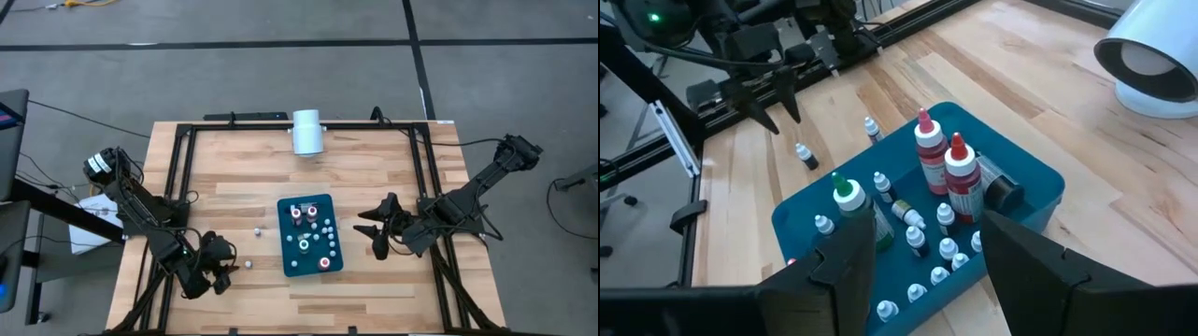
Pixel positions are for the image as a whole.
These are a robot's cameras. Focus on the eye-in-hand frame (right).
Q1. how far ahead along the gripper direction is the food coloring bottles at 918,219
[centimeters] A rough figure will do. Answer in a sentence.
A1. The remaining forward travel before the fingers are even with the food coloring bottles at 918,219 is 20 centimeters.

